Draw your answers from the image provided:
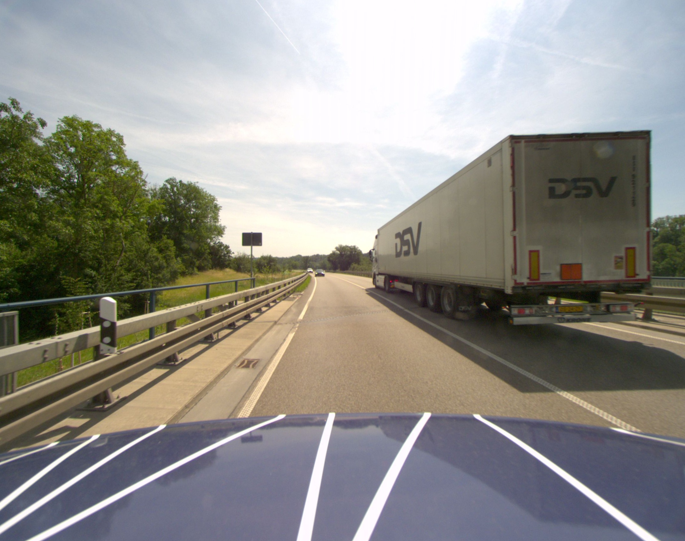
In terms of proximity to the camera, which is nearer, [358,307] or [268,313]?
[268,313]

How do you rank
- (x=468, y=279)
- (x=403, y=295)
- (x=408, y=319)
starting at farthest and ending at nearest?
(x=403, y=295), (x=408, y=319), (x=468, y=279)

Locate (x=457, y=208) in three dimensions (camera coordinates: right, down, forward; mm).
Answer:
(2894, -1571, 7260)

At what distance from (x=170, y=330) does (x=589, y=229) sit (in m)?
5.93

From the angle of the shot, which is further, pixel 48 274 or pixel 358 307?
pixel 48 274

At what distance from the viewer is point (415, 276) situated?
10889 millimetres

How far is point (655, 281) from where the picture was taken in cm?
391

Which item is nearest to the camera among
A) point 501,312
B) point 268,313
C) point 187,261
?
point 501,312

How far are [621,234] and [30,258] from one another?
37723 mm

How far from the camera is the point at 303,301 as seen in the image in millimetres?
14618

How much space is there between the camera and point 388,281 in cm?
1610

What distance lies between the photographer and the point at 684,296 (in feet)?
13.0

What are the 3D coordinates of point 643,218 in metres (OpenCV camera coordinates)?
(3.93, -0.68, 3.85)

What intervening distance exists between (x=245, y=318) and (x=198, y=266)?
7055 cm

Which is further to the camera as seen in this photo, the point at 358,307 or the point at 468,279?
the point at 358,307

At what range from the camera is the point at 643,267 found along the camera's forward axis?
387 cm

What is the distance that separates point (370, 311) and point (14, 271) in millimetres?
31014

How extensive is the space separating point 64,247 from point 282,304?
86.8 feet

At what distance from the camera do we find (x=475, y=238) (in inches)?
256

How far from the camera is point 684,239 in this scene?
3.92 m

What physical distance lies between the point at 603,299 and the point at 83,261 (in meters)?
35.6

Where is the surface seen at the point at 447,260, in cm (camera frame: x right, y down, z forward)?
(292, -28, 801)

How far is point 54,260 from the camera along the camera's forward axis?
24590mm
